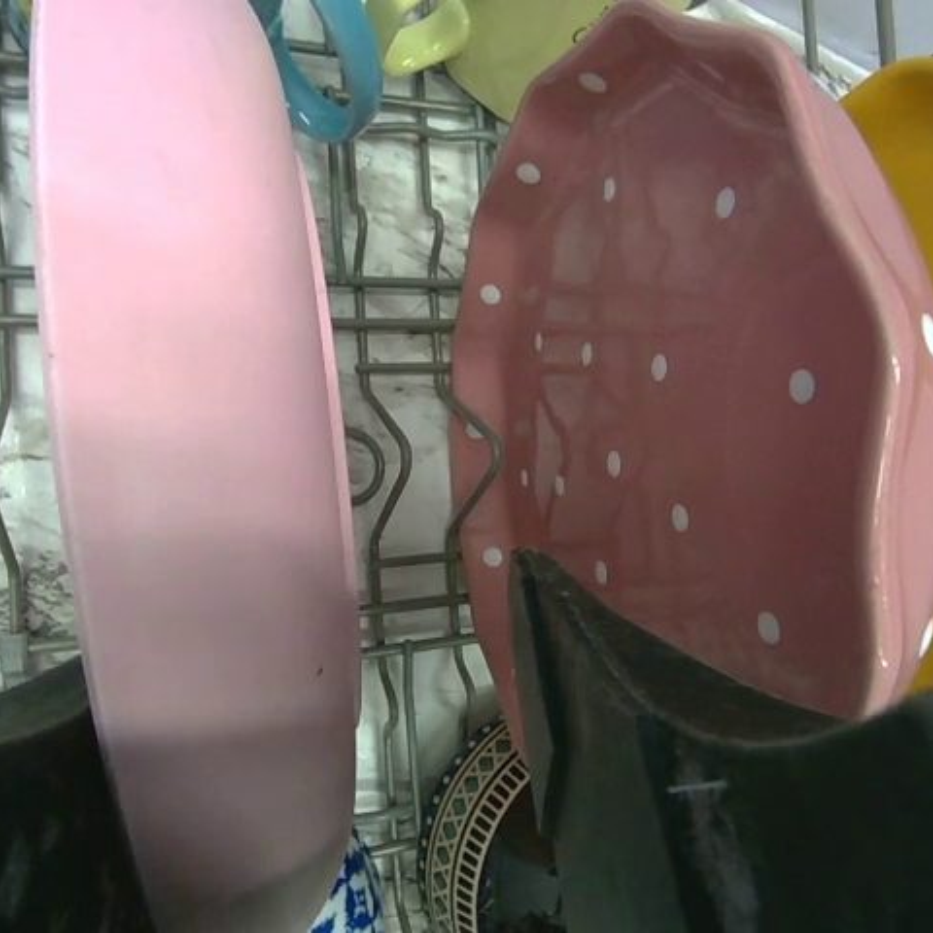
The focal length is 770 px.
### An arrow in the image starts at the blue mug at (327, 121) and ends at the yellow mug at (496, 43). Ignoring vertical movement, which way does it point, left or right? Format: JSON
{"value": "right"}

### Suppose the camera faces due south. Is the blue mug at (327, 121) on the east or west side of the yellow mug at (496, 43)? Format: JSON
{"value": "east"}

